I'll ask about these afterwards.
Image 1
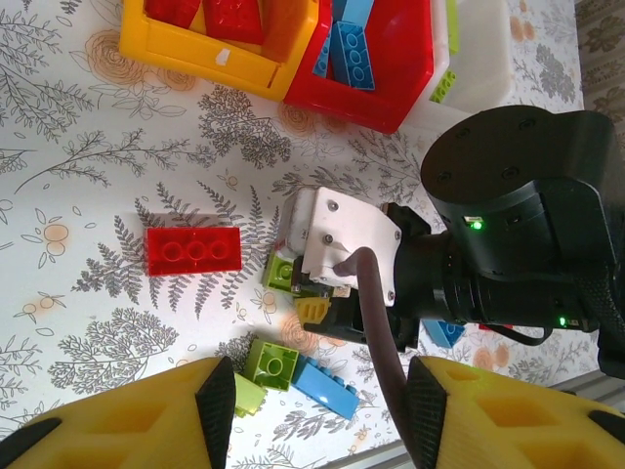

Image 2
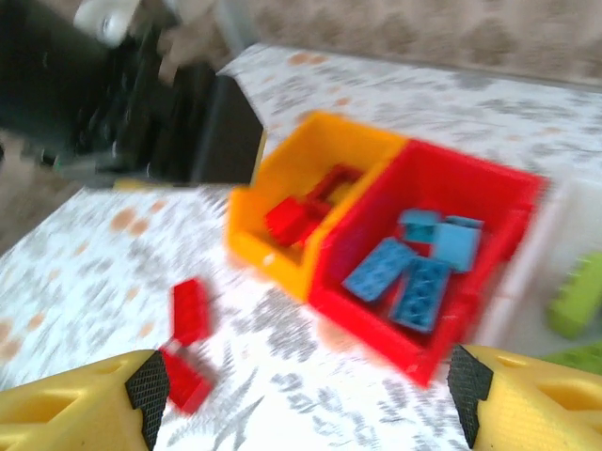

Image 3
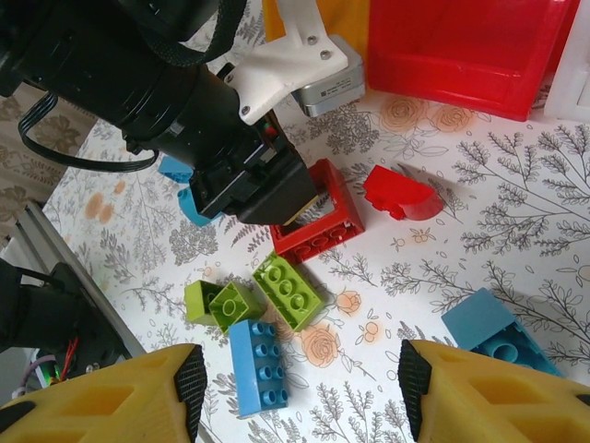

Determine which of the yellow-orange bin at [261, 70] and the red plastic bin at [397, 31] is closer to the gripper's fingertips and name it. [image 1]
yellow-orange bin
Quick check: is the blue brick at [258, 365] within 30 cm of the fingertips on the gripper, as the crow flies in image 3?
yes
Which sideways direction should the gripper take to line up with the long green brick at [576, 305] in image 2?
right
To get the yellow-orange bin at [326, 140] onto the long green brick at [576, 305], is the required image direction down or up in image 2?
down
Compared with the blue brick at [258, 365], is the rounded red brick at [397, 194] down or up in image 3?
up
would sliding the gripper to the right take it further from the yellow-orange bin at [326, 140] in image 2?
no
